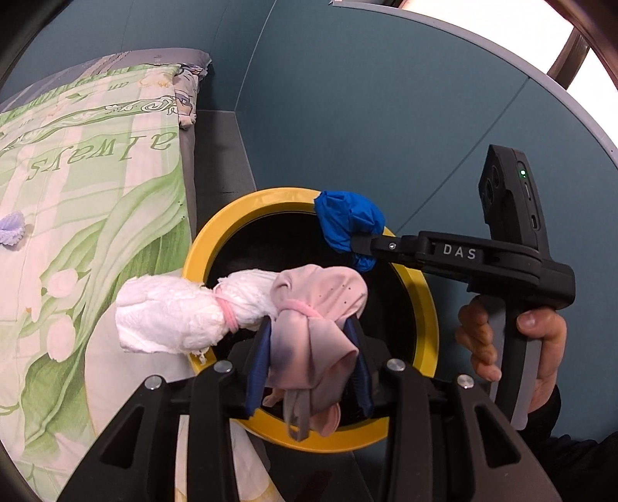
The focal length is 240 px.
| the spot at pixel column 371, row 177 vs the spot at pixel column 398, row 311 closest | The spot at pixel column 398, row 311 |
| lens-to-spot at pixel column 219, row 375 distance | 0.073 metres |
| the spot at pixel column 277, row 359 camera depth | 0.101 metres |
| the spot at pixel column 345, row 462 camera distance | 0.548 metres |
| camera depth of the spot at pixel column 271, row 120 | 0.842 metres |
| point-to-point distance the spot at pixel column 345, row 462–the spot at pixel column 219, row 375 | 0.774 metres |
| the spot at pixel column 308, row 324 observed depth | 0.106 metres |
